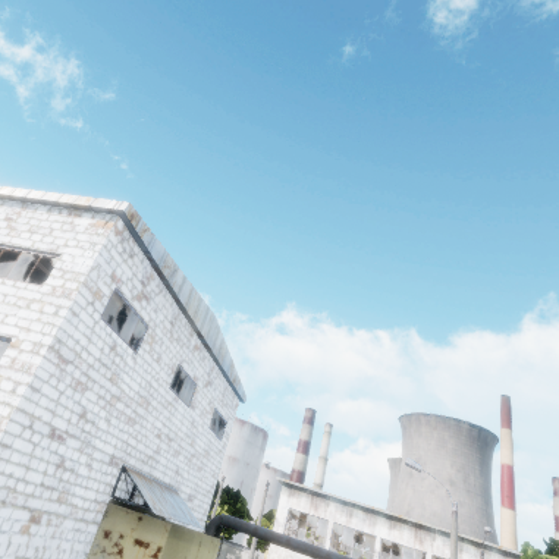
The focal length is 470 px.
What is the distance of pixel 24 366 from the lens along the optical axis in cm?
1121

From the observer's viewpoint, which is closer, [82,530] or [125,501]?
[82,530]

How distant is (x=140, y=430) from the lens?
17.1 metres

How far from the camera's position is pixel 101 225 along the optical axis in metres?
13.1

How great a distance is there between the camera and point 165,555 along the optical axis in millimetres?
20374

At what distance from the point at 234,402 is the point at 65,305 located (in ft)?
58.0

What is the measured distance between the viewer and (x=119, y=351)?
14709 millimetres

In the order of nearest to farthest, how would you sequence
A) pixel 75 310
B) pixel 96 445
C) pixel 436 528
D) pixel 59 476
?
pixel 75 310, pixel 59 476, pixel 96 445, pixel 436 528

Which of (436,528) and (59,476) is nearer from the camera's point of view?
(59,476)

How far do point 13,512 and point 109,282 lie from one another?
19.3 feet

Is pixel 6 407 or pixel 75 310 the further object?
pixel 75 310

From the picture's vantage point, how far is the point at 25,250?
13.1m

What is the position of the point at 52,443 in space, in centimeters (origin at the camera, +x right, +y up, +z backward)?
(-594, -415, -1232)

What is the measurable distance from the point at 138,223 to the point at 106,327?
3.20 m

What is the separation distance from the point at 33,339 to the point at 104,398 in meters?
3.62

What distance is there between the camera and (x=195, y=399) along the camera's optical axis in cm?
2203

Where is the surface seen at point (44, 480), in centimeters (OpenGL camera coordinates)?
(-608, -504, -1233)

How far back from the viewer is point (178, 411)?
66.4ft

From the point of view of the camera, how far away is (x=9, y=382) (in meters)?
11.0

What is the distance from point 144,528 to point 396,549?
49.6m

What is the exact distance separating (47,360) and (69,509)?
495 cm

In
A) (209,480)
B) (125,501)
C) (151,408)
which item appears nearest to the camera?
(125,501)

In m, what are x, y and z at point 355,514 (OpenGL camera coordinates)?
(6.38, -20.52, -46.40)
